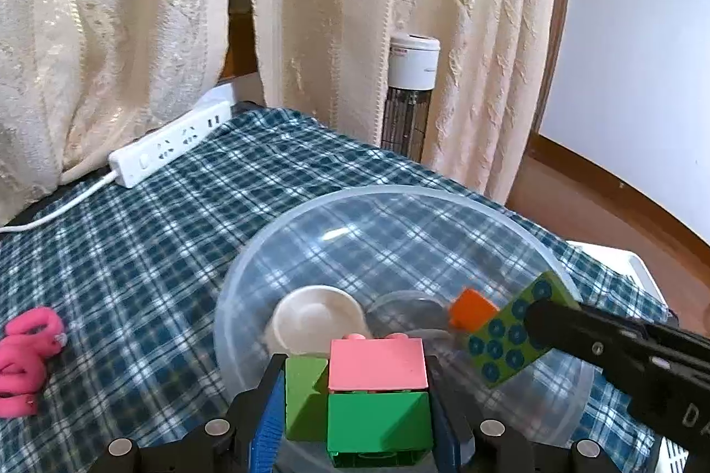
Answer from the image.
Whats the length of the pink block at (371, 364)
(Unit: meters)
around 0.031m
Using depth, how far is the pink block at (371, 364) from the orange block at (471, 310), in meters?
Estimated: 0.107m.
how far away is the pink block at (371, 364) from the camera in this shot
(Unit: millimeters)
Its depth is about 106mm.
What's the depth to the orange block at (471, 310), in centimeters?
It's 19.2cm away.
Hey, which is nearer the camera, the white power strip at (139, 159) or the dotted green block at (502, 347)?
the dotted green block
